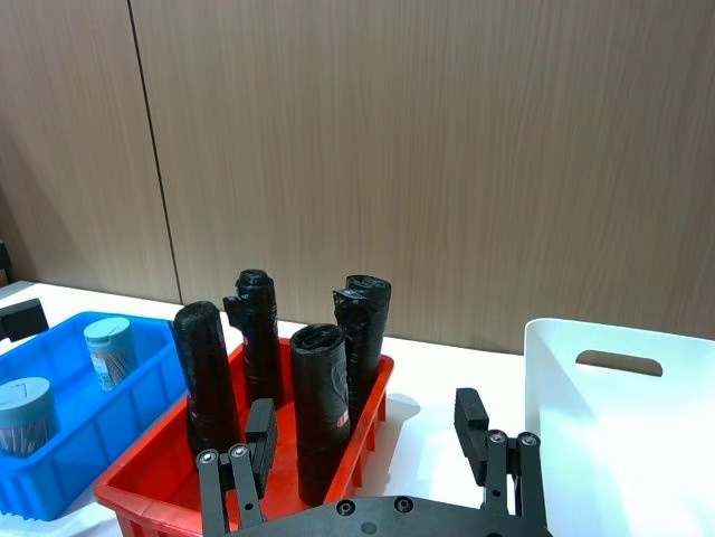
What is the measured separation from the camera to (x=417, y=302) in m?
0.63

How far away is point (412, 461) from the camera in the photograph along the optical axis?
43.6 cm

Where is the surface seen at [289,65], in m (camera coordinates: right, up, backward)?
(-0.084, 0.263, -0.565)

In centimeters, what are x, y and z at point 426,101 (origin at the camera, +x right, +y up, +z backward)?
(8.6, 20.3, -53.1)

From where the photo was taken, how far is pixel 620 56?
0.46 m

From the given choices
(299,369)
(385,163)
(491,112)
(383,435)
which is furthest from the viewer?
(385,163)

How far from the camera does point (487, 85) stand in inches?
19.88

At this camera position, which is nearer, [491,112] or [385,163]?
[491,112]

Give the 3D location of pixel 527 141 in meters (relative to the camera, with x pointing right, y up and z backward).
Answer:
(0.202, 0.150, -0.514)

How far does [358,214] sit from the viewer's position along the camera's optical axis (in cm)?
61.0

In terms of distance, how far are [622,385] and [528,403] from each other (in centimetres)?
15.3

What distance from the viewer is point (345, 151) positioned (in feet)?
1.92

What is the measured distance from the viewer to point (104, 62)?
63.9 centimetres

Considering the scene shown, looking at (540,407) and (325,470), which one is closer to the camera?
(325,470)

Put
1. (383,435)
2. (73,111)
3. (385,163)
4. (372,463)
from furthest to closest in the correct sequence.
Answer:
(73,111)
(385,163)
(383,435)
(372,463)

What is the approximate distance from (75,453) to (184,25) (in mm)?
531

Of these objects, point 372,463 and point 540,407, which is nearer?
point 372,463

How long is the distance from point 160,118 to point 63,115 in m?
0.18

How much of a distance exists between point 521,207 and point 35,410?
1.813 ft

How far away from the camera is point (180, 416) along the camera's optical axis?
0.40 meters

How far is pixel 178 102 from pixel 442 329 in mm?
503

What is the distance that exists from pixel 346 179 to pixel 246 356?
0.27 meters

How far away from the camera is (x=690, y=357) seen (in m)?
0.43
